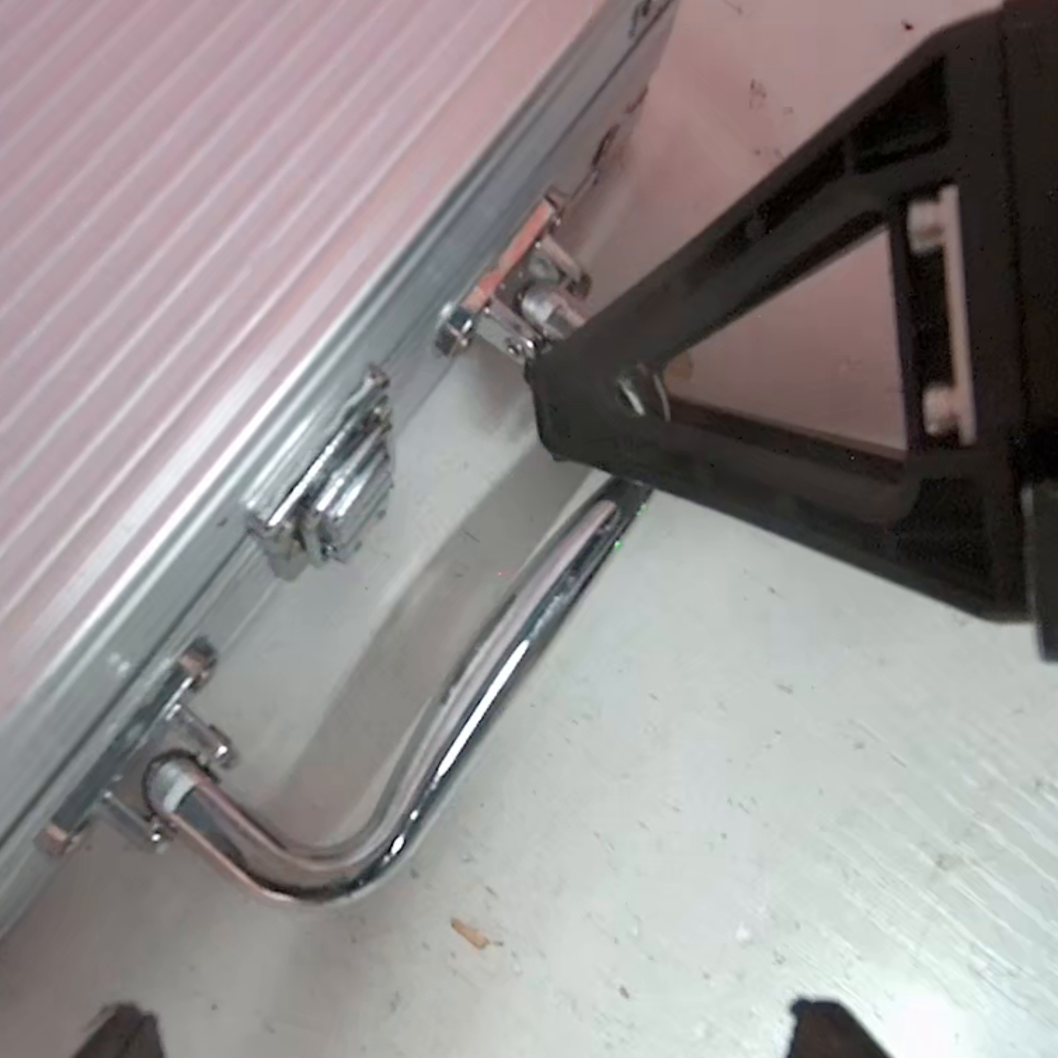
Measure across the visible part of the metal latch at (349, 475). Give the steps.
Real size ≈ 2.7 cm
Opposite edges: (274, 570), (391, 424)
Size in pixels = √((391 - 274)² + (570 - 424)²) = 187 px
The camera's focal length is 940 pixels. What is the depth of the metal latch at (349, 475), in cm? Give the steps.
Distance from the camera = focal length × real size / size in pixels = 940 × 2.7 / 187 = 13.6 cm
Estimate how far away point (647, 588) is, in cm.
18.0
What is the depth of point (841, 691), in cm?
17.8
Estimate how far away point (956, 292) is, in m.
0.121
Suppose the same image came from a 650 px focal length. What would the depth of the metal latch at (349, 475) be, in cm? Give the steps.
Distance from the camera = focal length × real size / size in pixels = 650 × 2.7 / 187 = 9.4 cm
